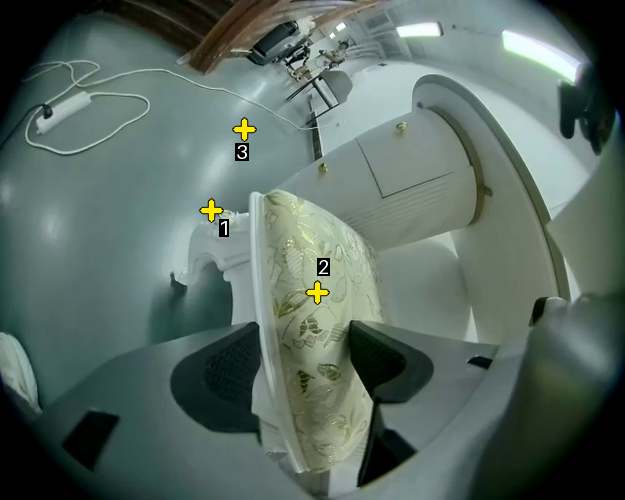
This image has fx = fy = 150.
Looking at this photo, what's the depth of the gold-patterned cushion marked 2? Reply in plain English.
Estimated at 7.7 cm.
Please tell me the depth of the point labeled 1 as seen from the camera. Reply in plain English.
Its depth is about 43.9 cm.
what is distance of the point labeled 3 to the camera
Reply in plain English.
Roughly 66.7 cm.
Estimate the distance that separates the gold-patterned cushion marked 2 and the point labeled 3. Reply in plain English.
I get 100.4 cm.
